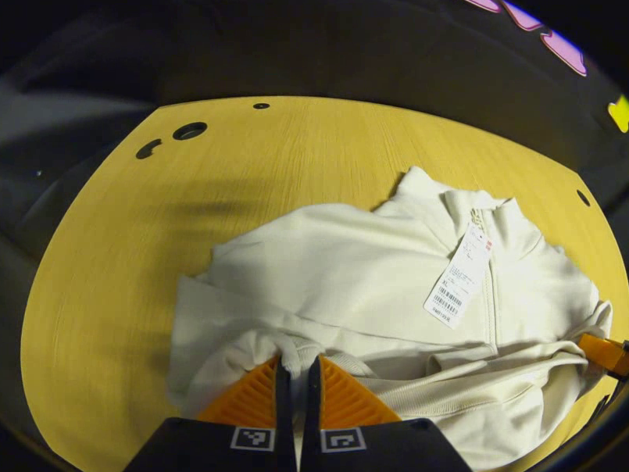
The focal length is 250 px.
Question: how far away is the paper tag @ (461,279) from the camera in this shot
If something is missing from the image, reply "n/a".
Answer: 19.6 cm

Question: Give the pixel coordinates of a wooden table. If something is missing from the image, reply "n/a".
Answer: (115,264)

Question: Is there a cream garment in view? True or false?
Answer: true

